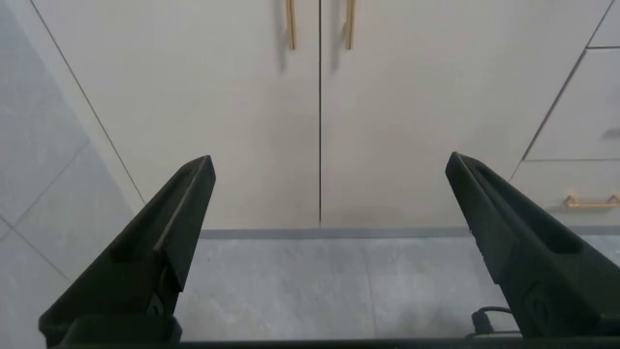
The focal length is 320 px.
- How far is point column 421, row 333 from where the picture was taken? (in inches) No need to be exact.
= 27
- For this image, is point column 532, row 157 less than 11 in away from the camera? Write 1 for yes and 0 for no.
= 0
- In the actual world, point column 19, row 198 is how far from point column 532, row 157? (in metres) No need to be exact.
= 0.86
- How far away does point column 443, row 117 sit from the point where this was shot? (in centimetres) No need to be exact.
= 55
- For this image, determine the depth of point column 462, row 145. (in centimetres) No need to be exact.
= 59
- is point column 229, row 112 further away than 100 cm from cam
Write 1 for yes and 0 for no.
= 0
